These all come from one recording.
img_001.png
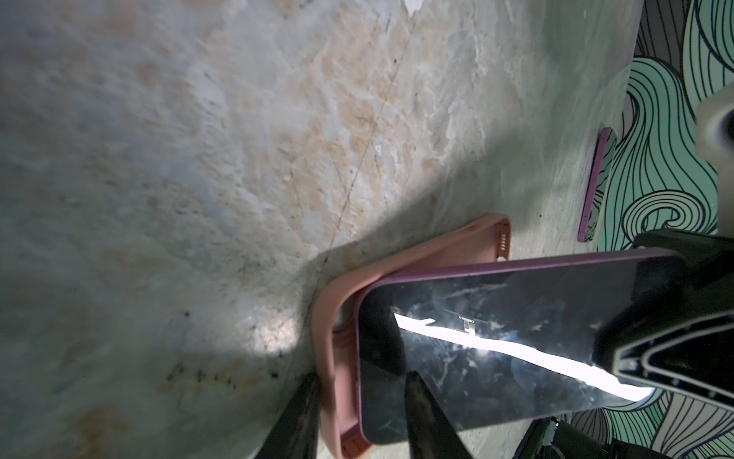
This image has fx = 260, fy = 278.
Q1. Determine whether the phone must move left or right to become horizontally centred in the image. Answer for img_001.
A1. left

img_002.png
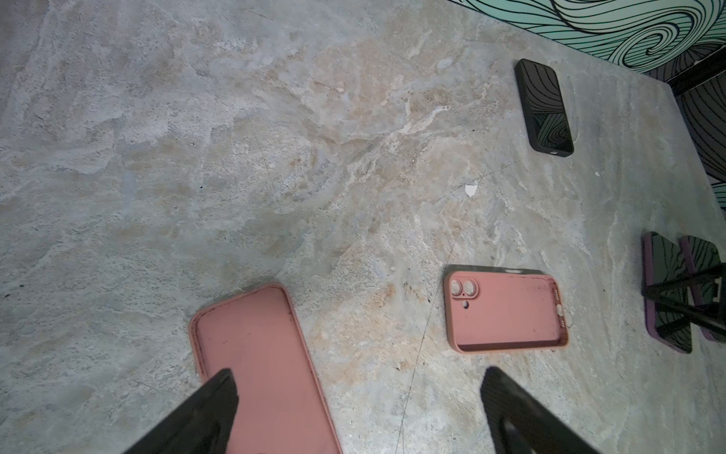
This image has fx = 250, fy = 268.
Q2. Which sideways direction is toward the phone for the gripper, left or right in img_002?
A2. right

